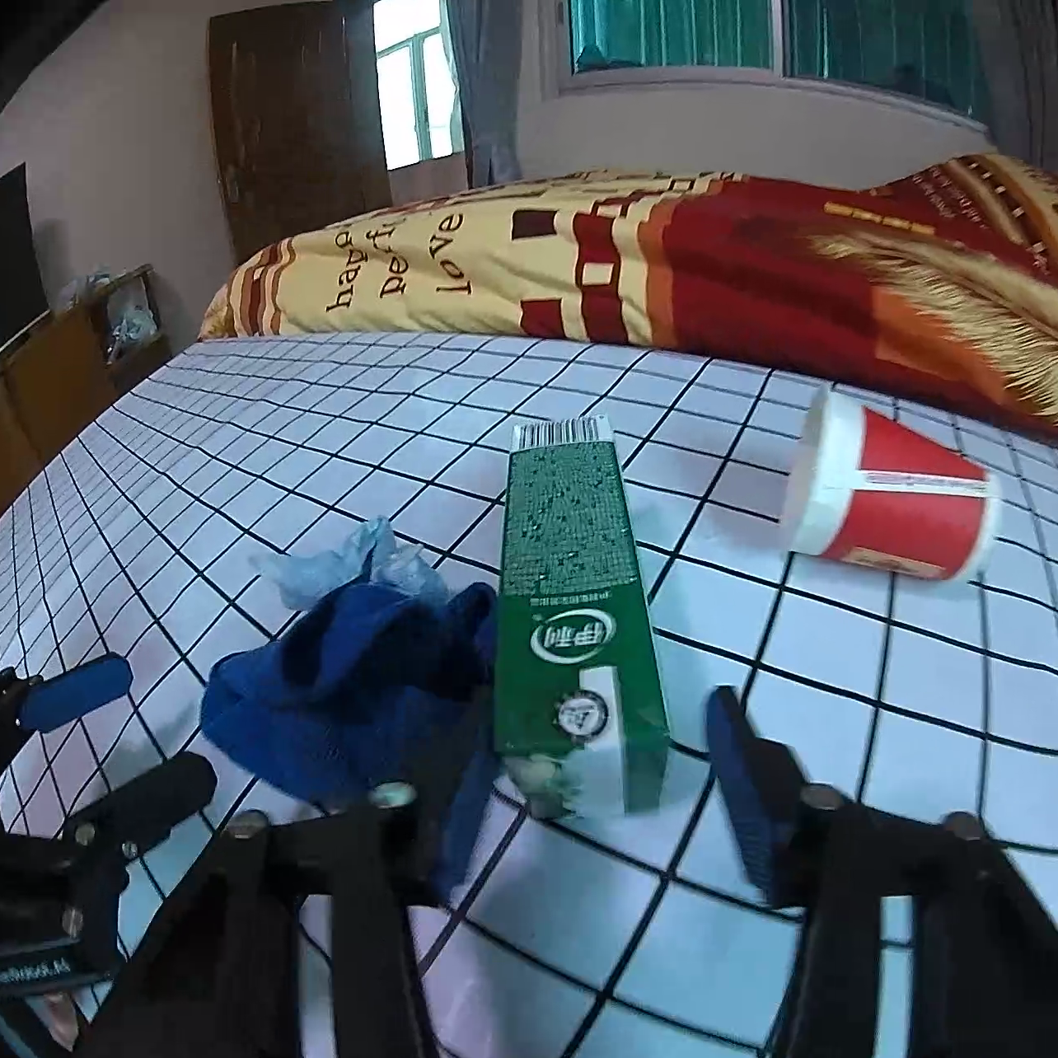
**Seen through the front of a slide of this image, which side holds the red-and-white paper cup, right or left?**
Right.

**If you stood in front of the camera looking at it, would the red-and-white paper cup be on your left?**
Yes.

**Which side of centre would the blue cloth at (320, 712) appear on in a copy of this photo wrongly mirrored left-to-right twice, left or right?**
Left.

